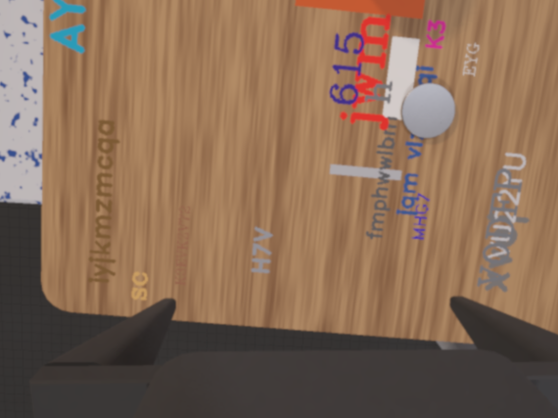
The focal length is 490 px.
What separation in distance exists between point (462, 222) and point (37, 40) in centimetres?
21.7

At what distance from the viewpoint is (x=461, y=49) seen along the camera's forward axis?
0.22 m

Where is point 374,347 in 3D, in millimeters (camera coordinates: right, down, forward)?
(186, 269, 944)

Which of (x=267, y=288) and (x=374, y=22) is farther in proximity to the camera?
(x=267, y=288)

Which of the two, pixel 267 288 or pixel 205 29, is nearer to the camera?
pixel 205 29

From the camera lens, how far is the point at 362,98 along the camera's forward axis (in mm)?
226

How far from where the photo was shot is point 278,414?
0.07 metres

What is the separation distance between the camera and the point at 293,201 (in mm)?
234

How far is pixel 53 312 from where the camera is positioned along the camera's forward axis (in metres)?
0.92

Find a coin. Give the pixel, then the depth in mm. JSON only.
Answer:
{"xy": [428, 111], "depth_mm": 225}

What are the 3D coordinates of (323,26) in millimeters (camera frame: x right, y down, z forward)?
(20, -83, 220)

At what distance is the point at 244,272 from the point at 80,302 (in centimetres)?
8.2

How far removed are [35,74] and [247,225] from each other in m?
0.12

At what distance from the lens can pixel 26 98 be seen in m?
0.23

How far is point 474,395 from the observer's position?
71mm

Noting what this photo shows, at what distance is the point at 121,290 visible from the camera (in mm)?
240

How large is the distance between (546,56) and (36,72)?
0.773 feet
